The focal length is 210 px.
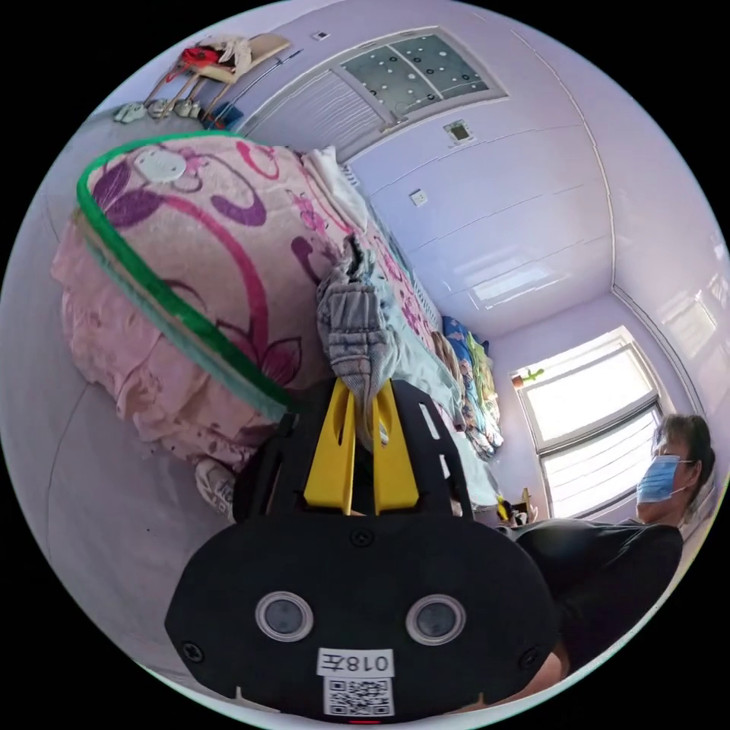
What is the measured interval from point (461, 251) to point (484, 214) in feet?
1.679

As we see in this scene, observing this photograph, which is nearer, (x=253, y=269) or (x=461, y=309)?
(x=253, y=269)

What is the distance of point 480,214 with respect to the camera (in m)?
1.708

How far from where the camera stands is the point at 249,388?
29.3cm

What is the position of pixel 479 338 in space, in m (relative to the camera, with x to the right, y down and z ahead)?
(1.637, -0.473, 2.875)

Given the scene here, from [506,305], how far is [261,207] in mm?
3062

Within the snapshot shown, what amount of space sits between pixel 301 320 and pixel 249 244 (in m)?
0.152

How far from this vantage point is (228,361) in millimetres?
242

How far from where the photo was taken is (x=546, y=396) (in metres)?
2.077

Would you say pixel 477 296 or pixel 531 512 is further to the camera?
pixel 477 296

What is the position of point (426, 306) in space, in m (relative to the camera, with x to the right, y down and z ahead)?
(0.622, -0.684, 2.148)

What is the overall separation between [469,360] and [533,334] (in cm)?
145.6

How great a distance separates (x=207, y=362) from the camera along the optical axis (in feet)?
0.842

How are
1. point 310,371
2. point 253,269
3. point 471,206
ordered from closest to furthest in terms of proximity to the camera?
point 253,269 → point 310,371 → point 471,206

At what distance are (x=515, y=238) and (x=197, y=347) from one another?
2882 millimetres

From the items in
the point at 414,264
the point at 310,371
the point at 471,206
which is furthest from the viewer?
the point at 414,264

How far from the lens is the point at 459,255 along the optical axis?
2091 mm

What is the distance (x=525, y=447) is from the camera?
1.883m

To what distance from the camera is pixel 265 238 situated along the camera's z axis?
11.97 inches

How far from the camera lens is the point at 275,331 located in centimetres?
29.6

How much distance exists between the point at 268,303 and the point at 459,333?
93.32 inches

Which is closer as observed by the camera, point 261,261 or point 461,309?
point 261,261

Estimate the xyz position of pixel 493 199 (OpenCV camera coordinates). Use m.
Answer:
(1.295, -1.770, 1.548)
